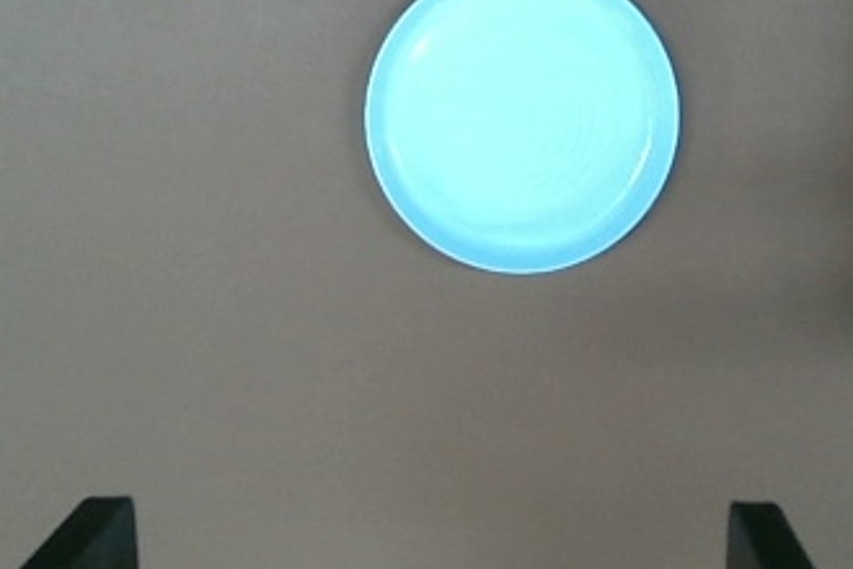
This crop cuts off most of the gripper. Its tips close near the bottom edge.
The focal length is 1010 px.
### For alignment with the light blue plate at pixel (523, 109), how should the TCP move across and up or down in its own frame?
right by 2.7 centimetres; up by 6.5 centimetres

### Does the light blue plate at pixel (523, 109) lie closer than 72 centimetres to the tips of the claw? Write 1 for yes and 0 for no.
1

